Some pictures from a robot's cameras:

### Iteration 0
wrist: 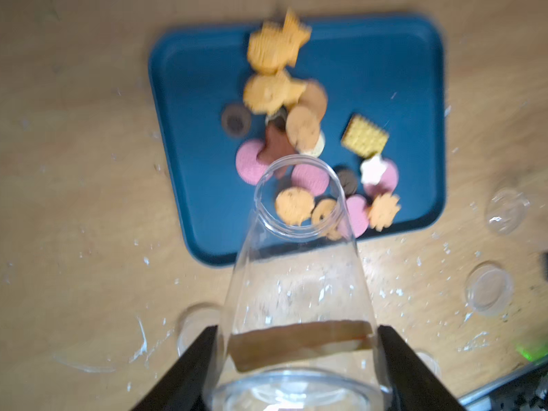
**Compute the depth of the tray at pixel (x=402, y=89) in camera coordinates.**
9.8 inches

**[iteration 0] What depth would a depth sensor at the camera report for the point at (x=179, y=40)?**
9.0 inches


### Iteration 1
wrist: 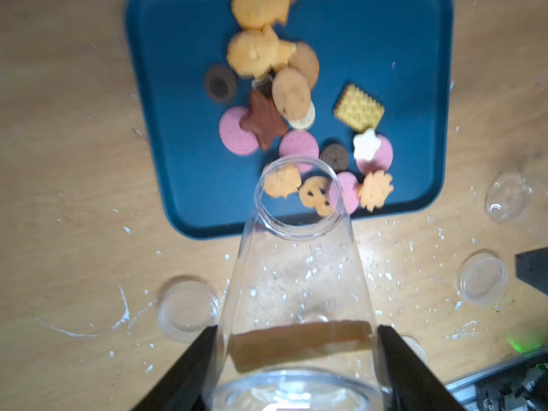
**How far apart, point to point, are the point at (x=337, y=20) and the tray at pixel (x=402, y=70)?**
3.2 inches

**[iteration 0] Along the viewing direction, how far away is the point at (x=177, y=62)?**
9.1 inches


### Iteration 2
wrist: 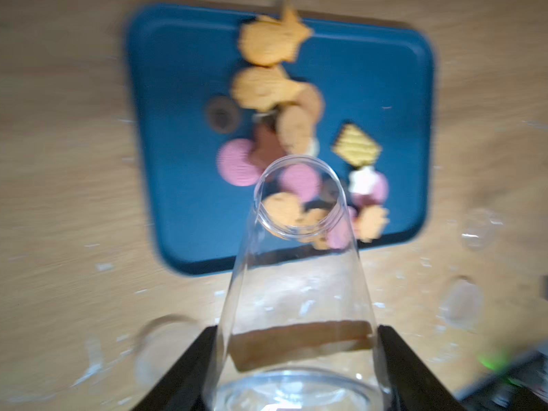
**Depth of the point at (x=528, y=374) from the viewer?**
14.2 inches


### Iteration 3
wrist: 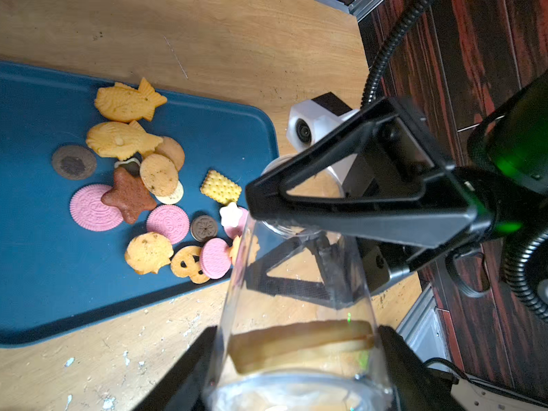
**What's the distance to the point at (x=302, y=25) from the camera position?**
18.0 inches


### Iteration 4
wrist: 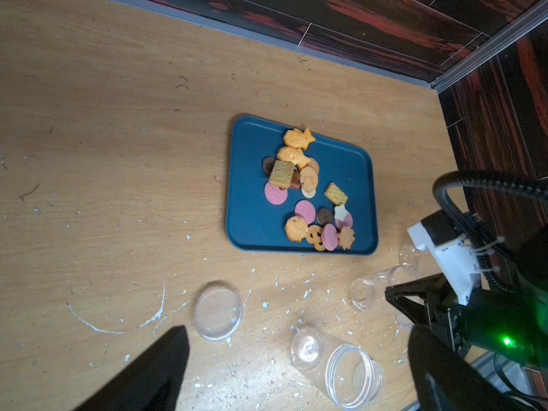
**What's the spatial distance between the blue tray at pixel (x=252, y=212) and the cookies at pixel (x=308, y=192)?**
4.5 inches

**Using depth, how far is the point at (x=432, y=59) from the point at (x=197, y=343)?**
32.6 inches

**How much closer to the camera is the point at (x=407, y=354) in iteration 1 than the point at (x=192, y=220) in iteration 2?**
6.3 inches

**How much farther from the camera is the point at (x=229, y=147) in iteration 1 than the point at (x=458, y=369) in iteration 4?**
6.9 inches

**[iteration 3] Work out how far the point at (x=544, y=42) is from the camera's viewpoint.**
14.5 inches

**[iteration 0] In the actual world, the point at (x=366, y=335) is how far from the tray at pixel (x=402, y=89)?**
10.4 inches

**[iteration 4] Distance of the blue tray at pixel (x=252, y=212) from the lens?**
15.3 inches

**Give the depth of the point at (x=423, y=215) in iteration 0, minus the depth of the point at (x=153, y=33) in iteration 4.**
-4.9 inches

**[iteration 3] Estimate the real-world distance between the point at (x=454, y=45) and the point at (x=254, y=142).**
19.1 inches

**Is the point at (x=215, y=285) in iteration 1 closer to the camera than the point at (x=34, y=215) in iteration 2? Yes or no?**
No

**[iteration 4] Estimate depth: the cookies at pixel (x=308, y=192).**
17.0 inches

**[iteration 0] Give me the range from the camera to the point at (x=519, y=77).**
10.2 inches

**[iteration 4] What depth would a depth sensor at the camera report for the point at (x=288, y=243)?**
15.7 inches

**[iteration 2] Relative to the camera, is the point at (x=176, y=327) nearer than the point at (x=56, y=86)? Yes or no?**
No

